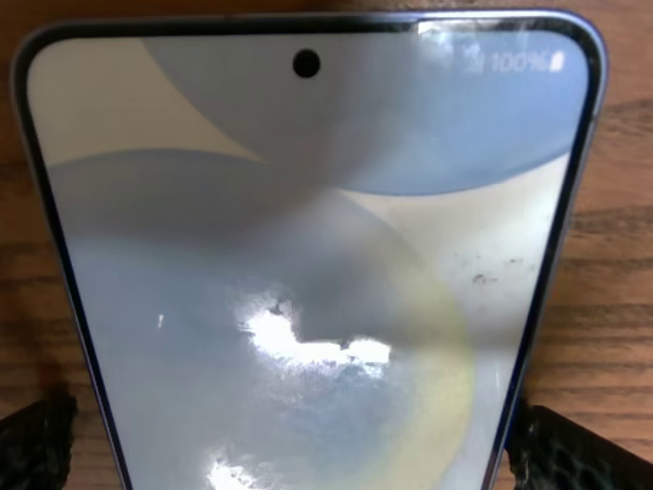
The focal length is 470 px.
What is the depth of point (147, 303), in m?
0.078
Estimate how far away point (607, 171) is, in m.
0.073
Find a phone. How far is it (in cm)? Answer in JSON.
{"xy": [308, 170], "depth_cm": 6.8}
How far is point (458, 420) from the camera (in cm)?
9.0
